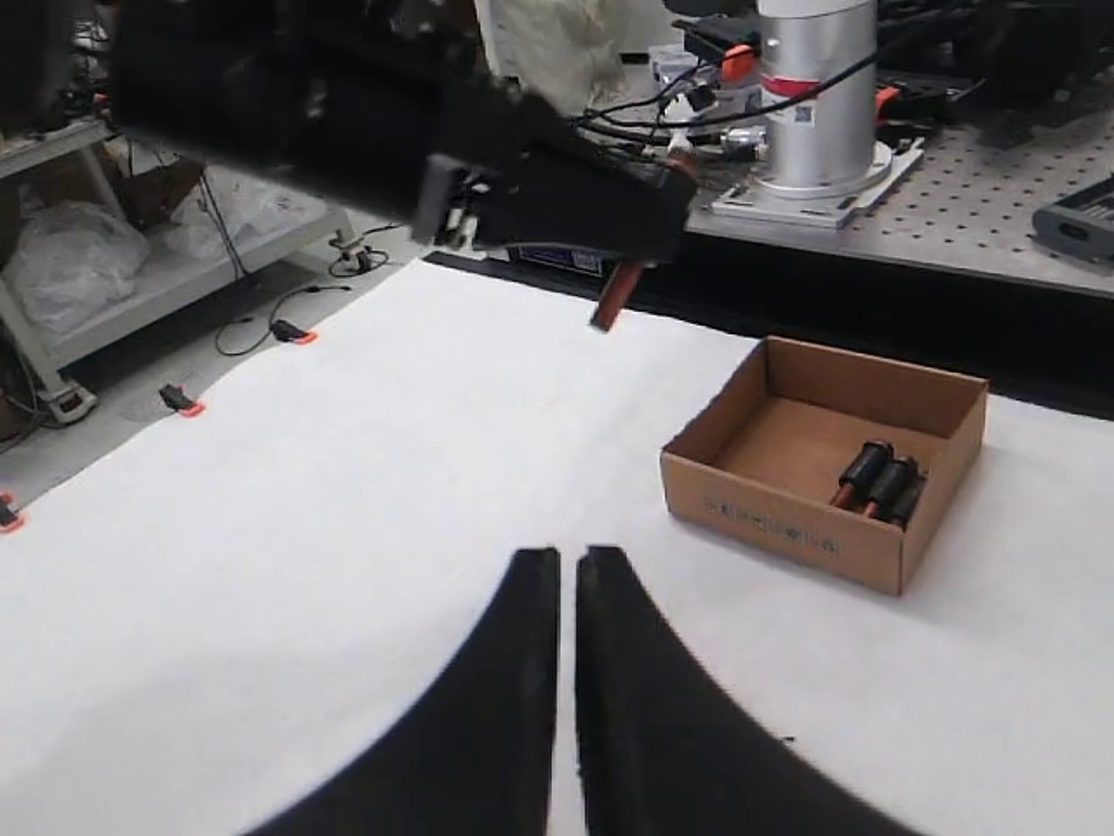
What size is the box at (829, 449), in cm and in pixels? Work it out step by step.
Actual size ≈ 15.3 cm
Edges: (707, 407), (954, 493)
Size in pixels = √((954 - 707)² + (493 - 407)²) = 262 px
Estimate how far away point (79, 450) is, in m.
2.127
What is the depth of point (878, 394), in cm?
57.2
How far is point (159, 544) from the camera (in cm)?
62.5
